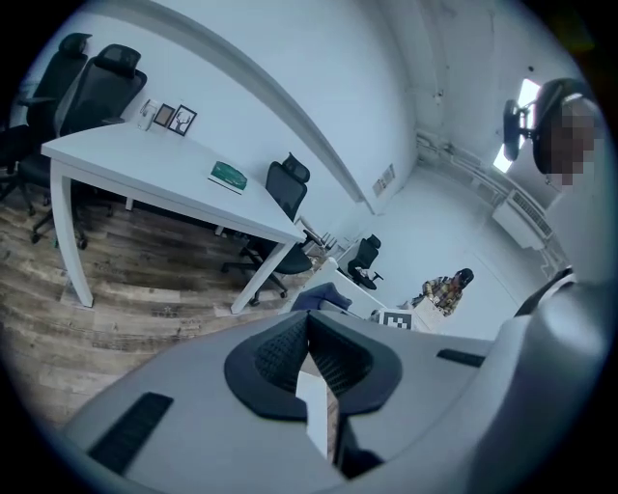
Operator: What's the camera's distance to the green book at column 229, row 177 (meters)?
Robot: 0.53
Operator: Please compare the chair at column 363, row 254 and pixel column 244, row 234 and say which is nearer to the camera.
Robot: pixel column 244, row 234
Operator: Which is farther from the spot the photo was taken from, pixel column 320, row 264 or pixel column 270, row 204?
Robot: pixel column 320, row 264
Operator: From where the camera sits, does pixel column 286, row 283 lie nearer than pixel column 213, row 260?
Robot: No.
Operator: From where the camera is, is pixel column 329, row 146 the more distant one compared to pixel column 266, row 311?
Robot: Yes.
